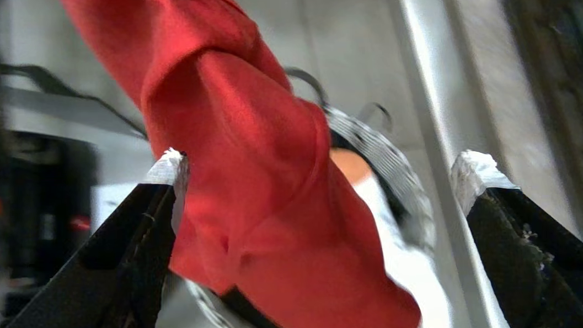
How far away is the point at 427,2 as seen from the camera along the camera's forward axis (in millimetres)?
819

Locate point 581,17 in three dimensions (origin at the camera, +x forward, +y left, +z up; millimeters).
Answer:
(567, -466, 235)

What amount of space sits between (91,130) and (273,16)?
600 millimetres

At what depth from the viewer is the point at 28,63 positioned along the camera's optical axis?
887 mm

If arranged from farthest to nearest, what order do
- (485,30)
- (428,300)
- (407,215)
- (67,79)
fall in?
(67,79) > (485,30) > (407,215) > (428,300)

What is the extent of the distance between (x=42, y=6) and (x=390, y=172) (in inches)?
38.70

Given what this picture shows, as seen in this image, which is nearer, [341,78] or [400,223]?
[400,223]

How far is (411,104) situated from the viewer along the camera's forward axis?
0.945 meters

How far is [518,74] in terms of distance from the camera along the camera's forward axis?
0.650 m

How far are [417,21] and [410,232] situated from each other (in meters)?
0.580

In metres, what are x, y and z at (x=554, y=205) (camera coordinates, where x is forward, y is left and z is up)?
(0.578, -0.437, -0.068)

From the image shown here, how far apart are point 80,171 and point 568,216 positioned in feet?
2.651

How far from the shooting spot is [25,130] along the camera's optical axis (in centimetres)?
60.2

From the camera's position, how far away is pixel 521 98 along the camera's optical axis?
25.11 inches

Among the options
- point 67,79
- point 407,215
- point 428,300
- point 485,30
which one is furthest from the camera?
point 67,79

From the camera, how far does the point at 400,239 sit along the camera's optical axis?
47.9cm

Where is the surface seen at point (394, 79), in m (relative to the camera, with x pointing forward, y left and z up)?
(0.964, -0.278, 0.229)

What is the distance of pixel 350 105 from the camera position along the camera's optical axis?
93.0cm

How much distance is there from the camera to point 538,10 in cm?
62.0

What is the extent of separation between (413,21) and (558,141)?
0.455m

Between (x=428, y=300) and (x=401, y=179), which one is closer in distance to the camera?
(x=428, y=300)

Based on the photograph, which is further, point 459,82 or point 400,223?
point 459,82

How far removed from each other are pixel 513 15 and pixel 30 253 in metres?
0.899
